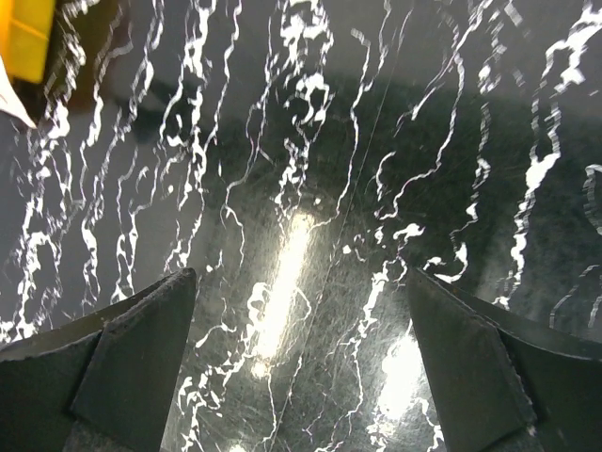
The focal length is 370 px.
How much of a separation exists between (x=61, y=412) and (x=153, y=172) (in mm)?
341

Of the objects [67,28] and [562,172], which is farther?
[67,28]

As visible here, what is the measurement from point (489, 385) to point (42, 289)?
49.5 centimetres

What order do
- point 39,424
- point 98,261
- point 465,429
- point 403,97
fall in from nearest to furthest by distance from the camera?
1. point 39,424
2. point 465,429
3. point 403,97
4. point 98,261

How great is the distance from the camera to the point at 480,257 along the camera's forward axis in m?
0.28

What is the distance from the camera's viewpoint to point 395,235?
0.30 meters

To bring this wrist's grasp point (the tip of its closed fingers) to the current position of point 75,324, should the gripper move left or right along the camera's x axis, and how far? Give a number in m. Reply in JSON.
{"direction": "left", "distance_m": 0.056}

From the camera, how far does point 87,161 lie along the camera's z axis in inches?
15.96

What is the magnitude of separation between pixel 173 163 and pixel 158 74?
9.4 cm

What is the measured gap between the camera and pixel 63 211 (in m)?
0.42

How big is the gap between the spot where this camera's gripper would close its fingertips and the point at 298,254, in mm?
177

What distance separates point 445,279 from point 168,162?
0.28 m

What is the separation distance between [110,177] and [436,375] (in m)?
0.39

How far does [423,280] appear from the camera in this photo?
13.2cm

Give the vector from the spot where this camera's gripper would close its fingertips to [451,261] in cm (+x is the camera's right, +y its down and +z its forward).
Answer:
(11.5, 0.5, 13.6)

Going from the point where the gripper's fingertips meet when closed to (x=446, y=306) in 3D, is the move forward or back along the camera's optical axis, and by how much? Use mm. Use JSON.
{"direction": "back", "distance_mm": 40}

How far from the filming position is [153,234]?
377 mm

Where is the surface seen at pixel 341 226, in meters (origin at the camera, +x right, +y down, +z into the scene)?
(0.031, -0.003, 0.313)

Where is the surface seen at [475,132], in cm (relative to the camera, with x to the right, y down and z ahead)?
(13.0, -7.4, 27.9)

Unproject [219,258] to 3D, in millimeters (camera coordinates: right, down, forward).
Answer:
(-81, 27, 352)

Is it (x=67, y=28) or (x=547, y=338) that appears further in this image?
(x=67, y=28)

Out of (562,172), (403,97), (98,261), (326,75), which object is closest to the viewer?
(562,172)

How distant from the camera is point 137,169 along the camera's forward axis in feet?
1.26

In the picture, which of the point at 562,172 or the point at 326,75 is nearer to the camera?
the point at 562,172

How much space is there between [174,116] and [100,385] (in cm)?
33.4

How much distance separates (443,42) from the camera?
0.29 meters

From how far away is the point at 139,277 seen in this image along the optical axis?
38.4cm
